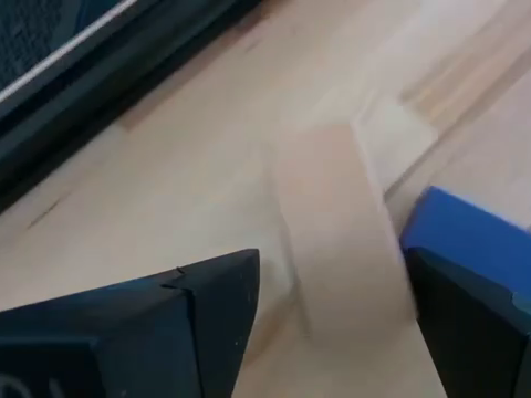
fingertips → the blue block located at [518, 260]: 5.6 centimeters.
